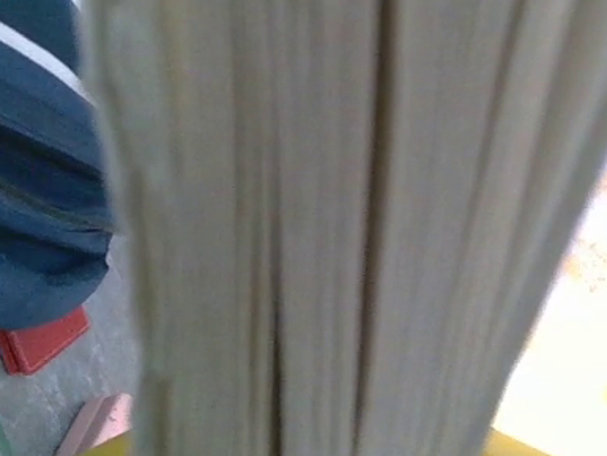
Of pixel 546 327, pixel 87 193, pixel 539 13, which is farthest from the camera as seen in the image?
pixel 546 327

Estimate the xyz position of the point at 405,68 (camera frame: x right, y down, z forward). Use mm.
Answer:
(8, -13, 50)

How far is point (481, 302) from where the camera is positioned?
0.056m

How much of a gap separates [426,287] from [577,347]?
2.175 ft

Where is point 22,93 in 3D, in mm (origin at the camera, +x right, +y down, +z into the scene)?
(-157, -75, 343)

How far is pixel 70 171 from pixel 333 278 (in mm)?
352

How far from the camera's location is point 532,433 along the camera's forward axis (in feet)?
2.201

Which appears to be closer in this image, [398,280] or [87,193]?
[398,280]

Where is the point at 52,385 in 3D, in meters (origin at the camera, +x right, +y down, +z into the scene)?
(-0.164, 0.103, 0.416)

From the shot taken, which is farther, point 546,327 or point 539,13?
point 546,327

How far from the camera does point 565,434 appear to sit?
26.21 inches

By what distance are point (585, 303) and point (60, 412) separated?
0.503m

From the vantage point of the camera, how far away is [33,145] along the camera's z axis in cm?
34.4

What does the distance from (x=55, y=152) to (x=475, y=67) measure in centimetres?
35.1

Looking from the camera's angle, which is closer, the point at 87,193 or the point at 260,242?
the point at 260,242

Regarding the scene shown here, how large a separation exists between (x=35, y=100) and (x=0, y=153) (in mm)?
51

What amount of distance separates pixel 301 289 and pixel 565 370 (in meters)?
0.673

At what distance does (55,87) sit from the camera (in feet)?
1.239

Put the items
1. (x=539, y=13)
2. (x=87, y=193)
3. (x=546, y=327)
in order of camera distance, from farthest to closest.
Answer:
(x=546, y=327), (x=87, y=193), (x=539, y=13)

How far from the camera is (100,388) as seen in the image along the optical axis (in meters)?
0.467

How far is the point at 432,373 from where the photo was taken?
0.058m

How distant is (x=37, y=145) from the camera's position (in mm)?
346

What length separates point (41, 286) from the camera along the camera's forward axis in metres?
0.317
